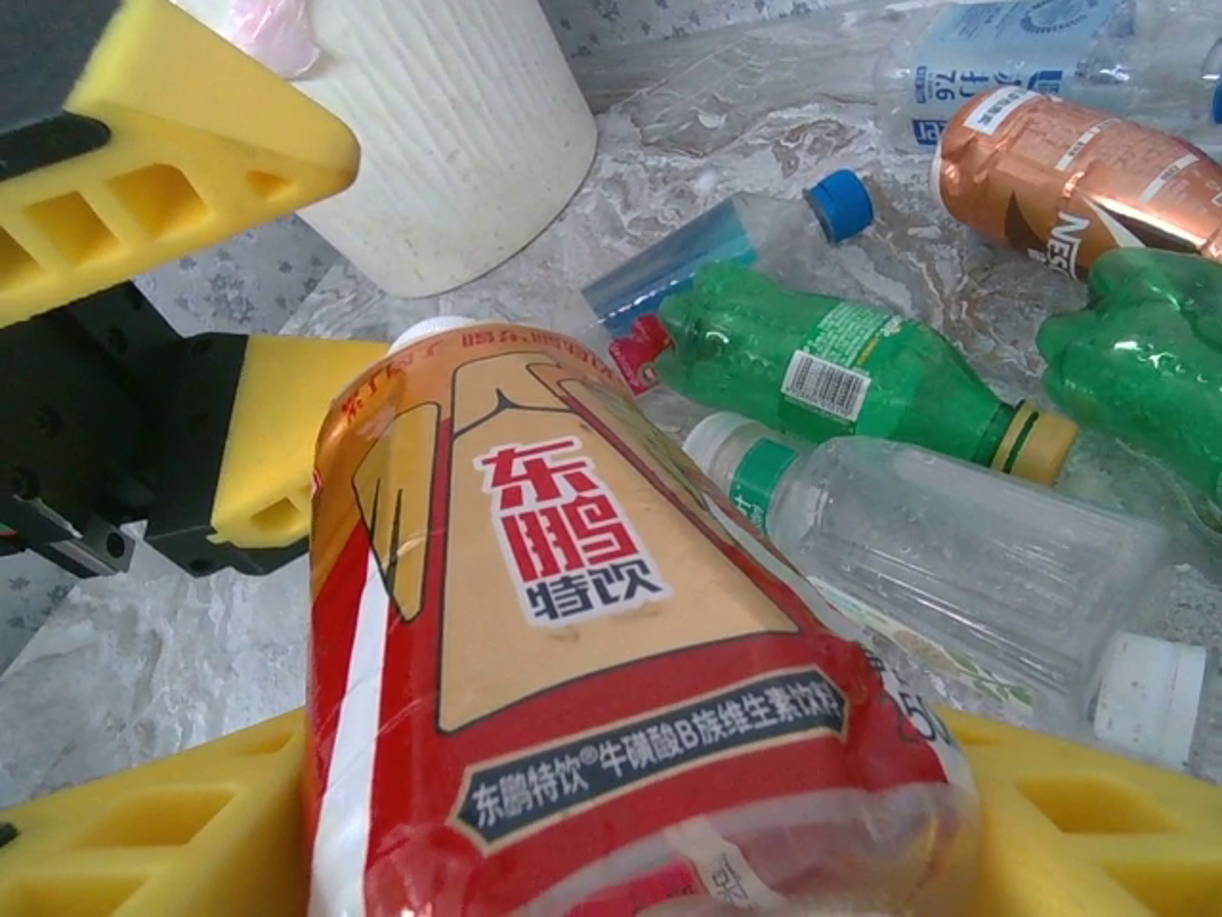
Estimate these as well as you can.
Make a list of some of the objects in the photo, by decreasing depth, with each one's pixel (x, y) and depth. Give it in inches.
white trash bin: [470, 121]; 18.3 in
clear plastic bottle: [779, 237]; 14.8 in
clear plastic bottle: [1144, 63]; 11.7 in
green plastic bottle: [810, 367]; 10.8 in
brown Nescafe bottle: [1058, 182]; 10.8 in
green plastic bottle: [1140, 365]; 8.9 in
clear plastic bottle: [1028, 597]; 8.1 in

